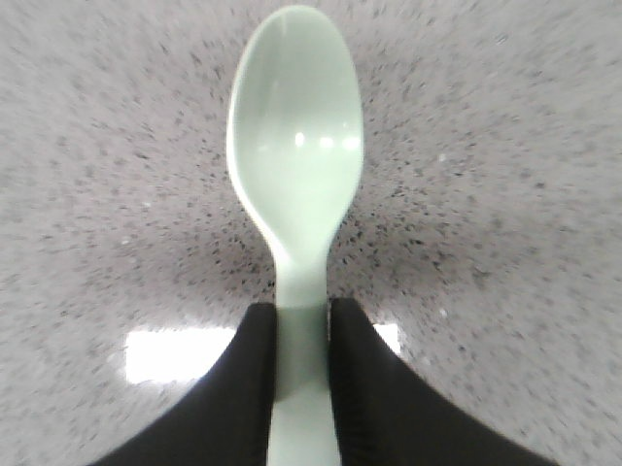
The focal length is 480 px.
How far is the spot at 100,384 from me, looking through this camera? [m] Answer: 0.214
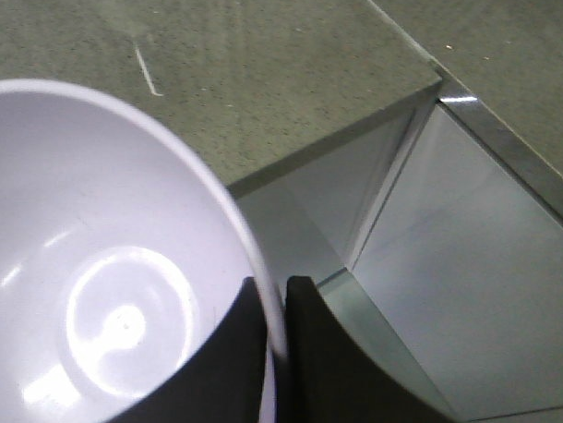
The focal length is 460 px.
How far is the spot at 387,391 from me, looking through this camera? [m] Answer: 0.070
